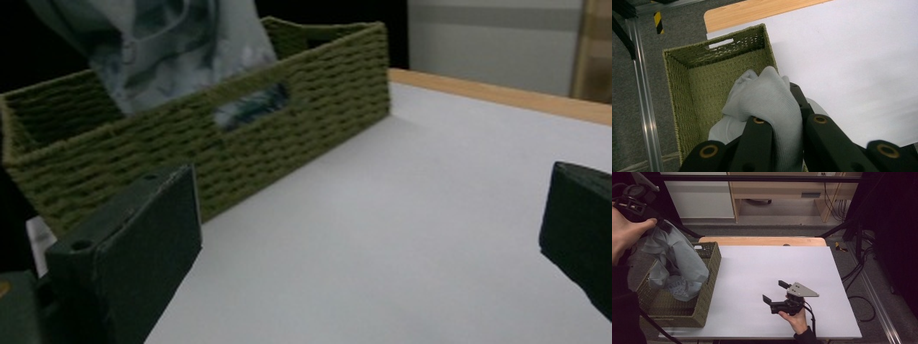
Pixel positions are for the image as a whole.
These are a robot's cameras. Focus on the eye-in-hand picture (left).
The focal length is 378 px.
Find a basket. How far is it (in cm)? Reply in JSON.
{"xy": [316, 100], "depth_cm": 41.0}
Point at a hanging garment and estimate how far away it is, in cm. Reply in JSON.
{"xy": [160, 14], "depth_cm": 30.9}
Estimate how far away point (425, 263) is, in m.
0.277
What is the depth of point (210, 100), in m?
0.333
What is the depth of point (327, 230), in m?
0.326
